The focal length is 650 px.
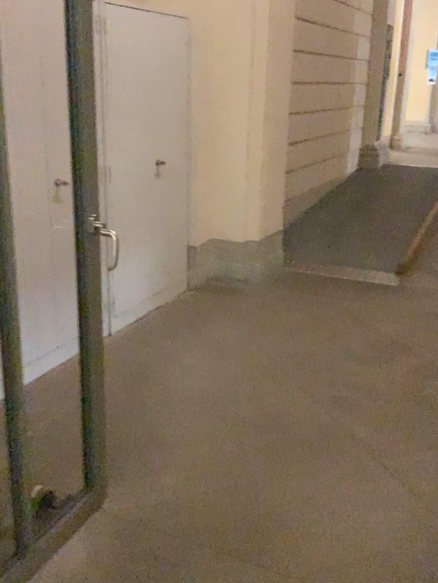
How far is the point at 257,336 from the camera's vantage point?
3.95 meters

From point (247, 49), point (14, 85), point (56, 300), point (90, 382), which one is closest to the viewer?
point (14, 85)

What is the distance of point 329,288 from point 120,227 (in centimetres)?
182

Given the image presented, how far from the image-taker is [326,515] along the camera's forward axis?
7.72ft

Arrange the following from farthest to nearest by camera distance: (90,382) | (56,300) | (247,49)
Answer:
(247,49)
(90,382)
(56,300)

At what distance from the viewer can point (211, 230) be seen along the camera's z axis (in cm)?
491

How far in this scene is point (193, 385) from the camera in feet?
10.9

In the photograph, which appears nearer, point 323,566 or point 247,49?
point 323,566

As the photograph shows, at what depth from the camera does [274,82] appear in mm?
4613

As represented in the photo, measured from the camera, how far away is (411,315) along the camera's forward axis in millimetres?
4378

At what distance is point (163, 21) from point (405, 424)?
2744 millimetres

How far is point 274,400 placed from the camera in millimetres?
3178

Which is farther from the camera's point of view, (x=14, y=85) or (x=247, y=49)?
(x=247, y=49)

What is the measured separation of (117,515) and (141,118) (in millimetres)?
2412

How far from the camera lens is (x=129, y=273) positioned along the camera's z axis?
4012mm

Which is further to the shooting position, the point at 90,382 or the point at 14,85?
the point at 90,382

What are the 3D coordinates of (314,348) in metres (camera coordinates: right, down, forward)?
(0.56, 0.34, 3.81)

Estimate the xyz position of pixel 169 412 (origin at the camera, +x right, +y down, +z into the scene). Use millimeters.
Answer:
(-232, 564, 3027)

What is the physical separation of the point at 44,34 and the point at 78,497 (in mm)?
1520

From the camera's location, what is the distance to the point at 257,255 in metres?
4.94

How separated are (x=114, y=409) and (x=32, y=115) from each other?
164 cm

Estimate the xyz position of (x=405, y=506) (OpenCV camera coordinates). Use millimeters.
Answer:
(685, 791, 2417)

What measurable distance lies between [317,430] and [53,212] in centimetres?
161
